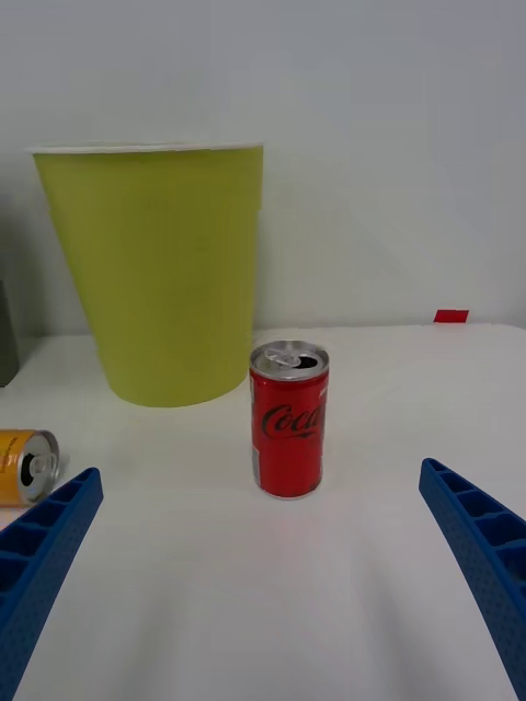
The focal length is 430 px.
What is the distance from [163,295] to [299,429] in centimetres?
16.3

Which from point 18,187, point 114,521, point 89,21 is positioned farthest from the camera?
point 18,187

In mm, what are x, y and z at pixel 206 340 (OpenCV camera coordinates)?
(-50, -10, 391)

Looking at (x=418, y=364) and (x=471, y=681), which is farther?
(x=418, y=364)

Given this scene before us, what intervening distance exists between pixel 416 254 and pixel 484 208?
9.3cm

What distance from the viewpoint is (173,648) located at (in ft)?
0.723

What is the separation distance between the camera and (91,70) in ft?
1.413

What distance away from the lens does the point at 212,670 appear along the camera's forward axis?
8.33 inches

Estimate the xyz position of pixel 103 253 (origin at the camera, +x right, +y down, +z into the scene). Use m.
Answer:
(-0.124, -0.077, 0.336)

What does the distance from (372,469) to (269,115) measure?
1.224 feet

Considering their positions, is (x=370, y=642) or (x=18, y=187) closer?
(x=370, y=642)

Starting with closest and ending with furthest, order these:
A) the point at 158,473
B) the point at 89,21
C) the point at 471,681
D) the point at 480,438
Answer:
the point at 471,681 → the point at 158,473 → the point at 480,438 → the point at 89,21

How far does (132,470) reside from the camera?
0.338 metres

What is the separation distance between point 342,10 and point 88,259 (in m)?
0.346

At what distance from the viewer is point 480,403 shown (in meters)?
0.411

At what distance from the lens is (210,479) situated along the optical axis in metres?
0.329

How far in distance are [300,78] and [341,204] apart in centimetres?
13.7

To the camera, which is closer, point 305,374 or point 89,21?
point 305,374

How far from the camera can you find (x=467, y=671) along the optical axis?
20.9 cm

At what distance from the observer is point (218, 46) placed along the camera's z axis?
1.395ft

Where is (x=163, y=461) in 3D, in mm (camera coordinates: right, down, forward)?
(-79, 89, 346)

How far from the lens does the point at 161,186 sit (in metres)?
0.304

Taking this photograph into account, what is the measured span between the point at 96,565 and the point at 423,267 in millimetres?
479
